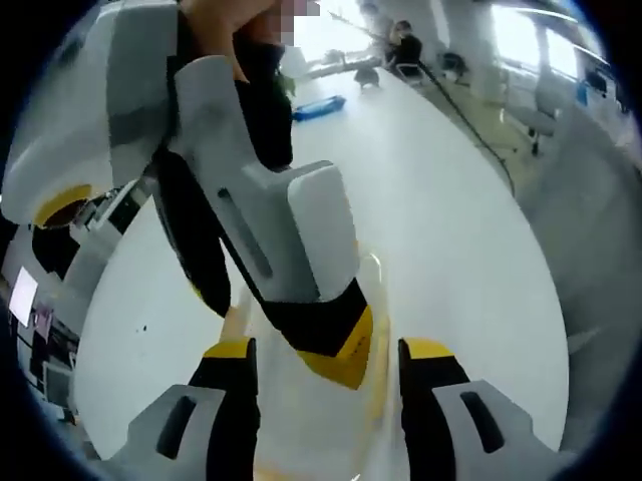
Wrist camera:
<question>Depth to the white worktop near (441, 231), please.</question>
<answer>The distance between the camera and the white worktop near (441, 231) comes out to 220 mm.</answer>
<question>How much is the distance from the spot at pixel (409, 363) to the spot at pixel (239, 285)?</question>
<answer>Between the spot at pixel (409, 363) and the spot at pixel (239, 285), the distance is 229 mm.</answer>
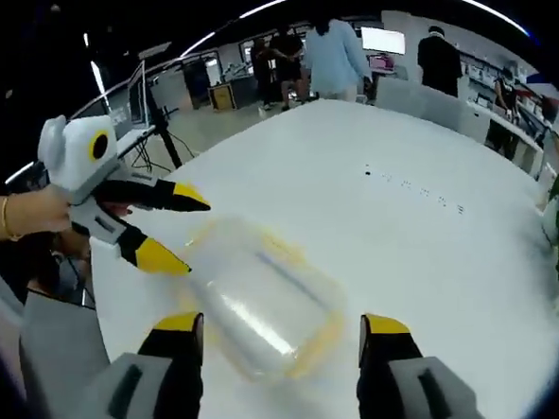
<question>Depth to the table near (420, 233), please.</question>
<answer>The distance between the camera and the table near (420, 233) comes out to 252 mm.</answer>
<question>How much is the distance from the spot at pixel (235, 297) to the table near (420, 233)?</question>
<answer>Between the spot at pixel (235, 297) and the table near (420, 233), the distance is 287 mm.</answer>
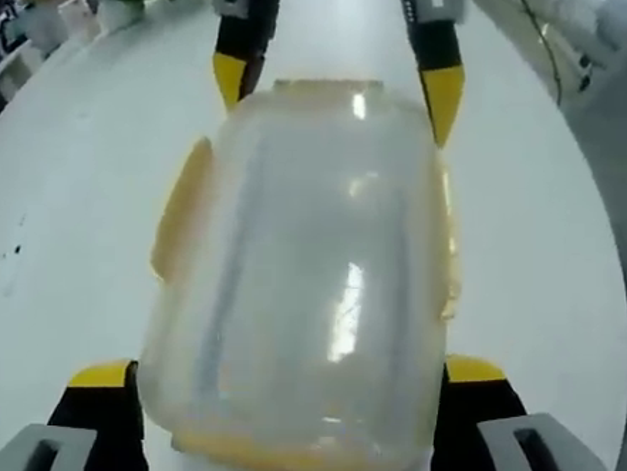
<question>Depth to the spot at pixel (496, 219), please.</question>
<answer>The distance between the camera and the spot at pixel (496, 219) comes out to 184 mm.</answer>
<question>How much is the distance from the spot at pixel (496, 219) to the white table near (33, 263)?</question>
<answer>Between the spot at pixel (496, 219) and the white table near (33, 263), the distance is 403 mm.</answer>
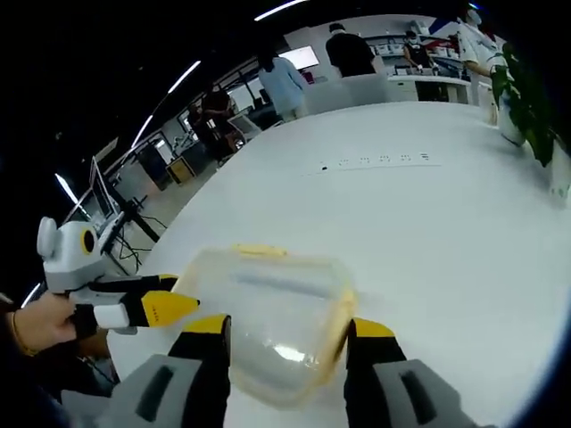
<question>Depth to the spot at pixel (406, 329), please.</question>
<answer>The distance between the camera and the spot at pixel (406, 329) comes out to 124 mm.</answer>
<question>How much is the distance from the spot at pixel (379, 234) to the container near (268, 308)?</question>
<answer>Between the spot at pixel (379, 234) and the container near (268, 308), the distance is 155 mm.</answer>
